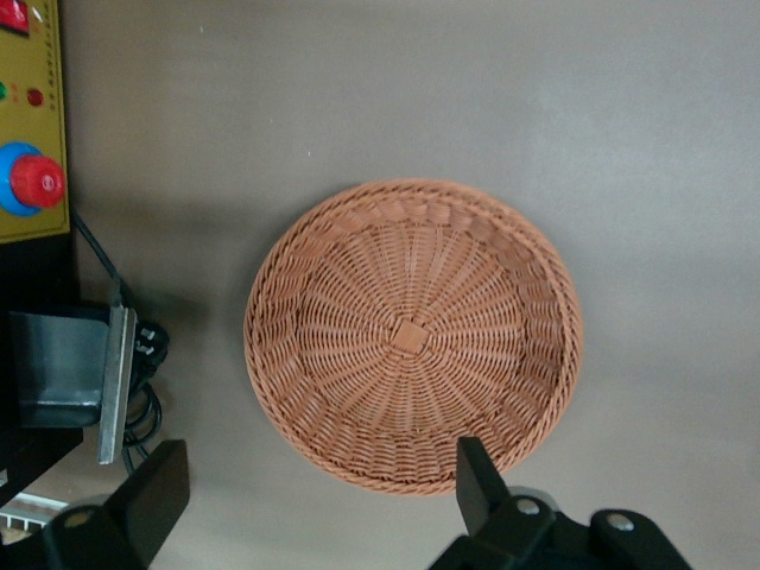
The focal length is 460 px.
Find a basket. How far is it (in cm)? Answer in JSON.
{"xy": [411, 335], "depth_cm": 43.6}
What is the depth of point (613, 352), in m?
0.45
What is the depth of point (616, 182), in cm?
40.5
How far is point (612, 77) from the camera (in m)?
0.38
